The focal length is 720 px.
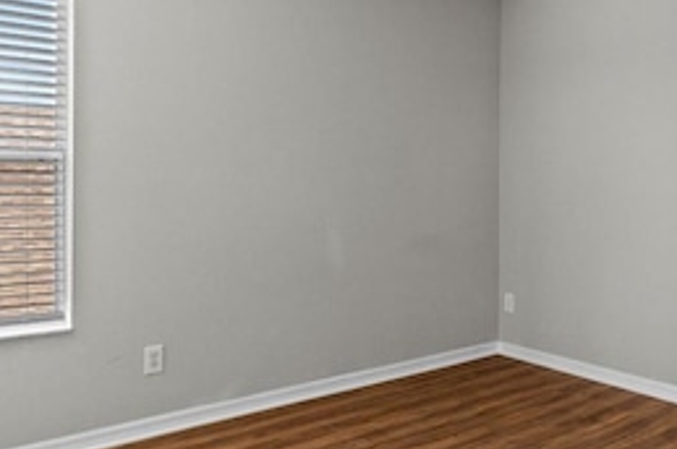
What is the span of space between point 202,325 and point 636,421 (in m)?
2.23

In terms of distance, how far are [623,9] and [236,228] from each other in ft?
8.36

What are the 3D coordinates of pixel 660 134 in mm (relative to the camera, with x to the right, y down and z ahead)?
(1825, -512, 3823)

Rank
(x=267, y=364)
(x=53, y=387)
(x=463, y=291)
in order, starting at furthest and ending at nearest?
1. (x=463, y=291)
2. (x=267, y=364)
3. (x=53, y=387)

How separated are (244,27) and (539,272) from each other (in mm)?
2416

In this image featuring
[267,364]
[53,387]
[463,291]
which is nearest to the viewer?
[53,387]

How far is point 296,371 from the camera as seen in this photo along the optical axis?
13.3ft

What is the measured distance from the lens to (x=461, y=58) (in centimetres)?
463

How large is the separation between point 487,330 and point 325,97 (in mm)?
1998

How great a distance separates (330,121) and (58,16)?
1.46m

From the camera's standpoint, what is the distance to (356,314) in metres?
4.28

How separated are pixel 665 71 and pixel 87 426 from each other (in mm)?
3422

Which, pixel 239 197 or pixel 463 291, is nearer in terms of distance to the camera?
pixel 239 197

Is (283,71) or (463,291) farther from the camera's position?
(463,291)

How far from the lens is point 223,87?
3719 millimetres

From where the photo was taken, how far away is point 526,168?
15.4 ft

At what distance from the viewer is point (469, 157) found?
4.71m

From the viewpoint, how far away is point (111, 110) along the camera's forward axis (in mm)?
3417

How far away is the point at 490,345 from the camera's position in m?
4.91

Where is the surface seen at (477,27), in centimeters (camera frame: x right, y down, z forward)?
(95, -134, 469)

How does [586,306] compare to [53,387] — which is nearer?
[53,387]

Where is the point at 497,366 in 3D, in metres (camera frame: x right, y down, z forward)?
(1.05, 0.91, 4.61)

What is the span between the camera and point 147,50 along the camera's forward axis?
350 cm
